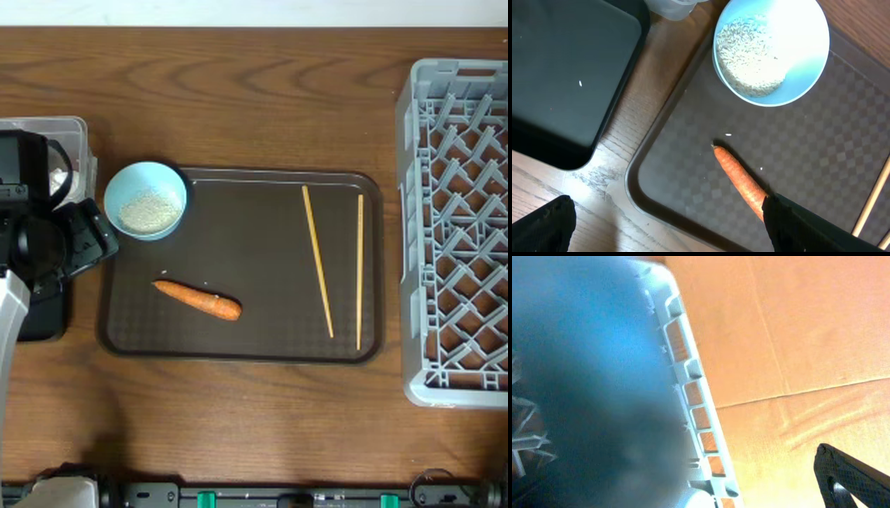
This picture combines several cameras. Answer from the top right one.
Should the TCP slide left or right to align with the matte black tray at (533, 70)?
left
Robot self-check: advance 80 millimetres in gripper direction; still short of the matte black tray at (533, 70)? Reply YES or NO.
YES
